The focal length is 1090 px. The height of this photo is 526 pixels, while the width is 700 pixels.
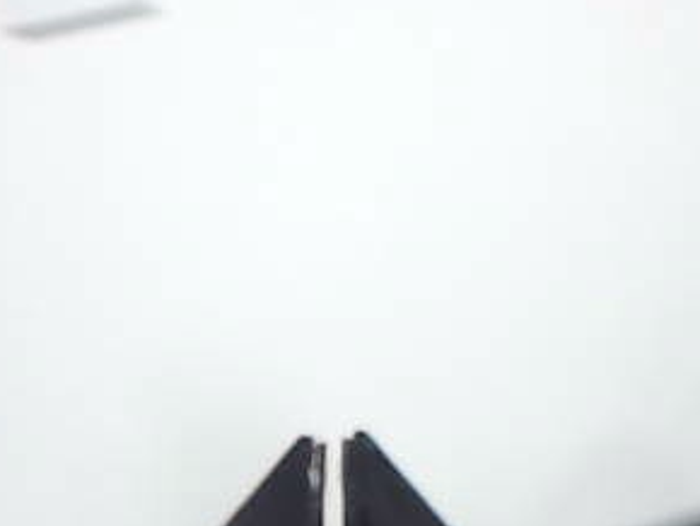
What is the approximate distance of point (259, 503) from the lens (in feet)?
0.355

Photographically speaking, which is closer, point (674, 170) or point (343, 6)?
point (343, 6)

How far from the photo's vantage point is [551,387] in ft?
2.761

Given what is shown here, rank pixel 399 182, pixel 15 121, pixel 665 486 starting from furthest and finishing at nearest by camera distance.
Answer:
1. pixel 665 486
2. pixel 399 182
3. pixel 15 121

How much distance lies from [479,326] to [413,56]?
20.7 centimetres

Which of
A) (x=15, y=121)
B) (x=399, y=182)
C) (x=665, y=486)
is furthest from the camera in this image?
(x=665, y=486)

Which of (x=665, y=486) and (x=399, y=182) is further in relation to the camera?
(x=665, y=486)

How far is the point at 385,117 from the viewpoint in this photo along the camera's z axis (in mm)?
795

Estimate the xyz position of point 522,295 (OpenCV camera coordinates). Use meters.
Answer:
(0.130, 0.024, 0.825)

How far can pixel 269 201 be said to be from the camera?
30.70 inches

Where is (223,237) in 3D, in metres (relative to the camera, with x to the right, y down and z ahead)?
(-0.090, -0.018, 0.774)

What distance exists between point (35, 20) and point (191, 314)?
0.755 feet

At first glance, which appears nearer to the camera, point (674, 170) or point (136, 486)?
point (136, 486)

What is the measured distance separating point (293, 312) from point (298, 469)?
0.672 m

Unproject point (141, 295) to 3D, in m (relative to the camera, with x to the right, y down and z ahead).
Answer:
(-0.145, 0.022, 0.765)

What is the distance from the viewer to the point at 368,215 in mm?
794

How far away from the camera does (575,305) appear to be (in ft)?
2.744

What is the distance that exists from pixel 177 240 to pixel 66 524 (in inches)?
8.29

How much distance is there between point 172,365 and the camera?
2.531 feet

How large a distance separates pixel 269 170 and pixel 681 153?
322 millimetres

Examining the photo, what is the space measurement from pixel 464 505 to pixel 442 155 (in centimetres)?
26.5

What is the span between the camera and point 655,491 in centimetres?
88.2

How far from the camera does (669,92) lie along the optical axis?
84.0cm
